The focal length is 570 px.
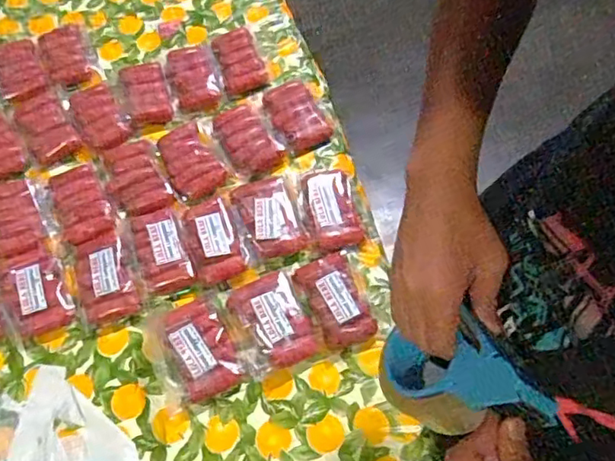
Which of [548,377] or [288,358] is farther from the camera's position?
[288,358]

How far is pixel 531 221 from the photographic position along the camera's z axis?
0.526 meters

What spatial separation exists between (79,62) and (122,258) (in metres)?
0.388

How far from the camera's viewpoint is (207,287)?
2.660ft

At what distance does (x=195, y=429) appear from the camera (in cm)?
72.4

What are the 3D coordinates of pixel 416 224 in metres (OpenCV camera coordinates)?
(0.089, -0.005, 0.472)

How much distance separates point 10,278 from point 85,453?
271mm

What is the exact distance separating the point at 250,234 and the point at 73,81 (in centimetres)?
43.6

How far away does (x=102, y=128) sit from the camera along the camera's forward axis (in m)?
0.919

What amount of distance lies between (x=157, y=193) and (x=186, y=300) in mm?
176

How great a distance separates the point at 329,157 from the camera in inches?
36.00

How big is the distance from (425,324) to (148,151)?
592 mm

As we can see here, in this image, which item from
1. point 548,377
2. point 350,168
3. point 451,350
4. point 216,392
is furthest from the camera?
point 350,168

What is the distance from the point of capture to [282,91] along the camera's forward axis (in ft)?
3.093

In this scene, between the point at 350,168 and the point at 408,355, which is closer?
the point at 408,355

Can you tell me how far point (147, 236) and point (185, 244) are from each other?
6.1 centimetres

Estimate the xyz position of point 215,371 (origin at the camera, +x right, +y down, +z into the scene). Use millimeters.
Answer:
(-120, 184, 736)

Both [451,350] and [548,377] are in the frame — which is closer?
[451,350]

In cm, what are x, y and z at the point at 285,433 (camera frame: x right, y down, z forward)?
(-2.9, 25.9, 72.5)

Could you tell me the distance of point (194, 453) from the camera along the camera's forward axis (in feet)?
2.330

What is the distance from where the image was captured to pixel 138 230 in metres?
0.836

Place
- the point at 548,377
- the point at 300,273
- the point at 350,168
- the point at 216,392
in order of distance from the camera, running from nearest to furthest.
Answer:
1. the point at 548,377
2. the point at 216,392
3. the point at 300,273
4. the point at 350,168

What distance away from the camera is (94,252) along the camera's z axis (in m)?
0.816
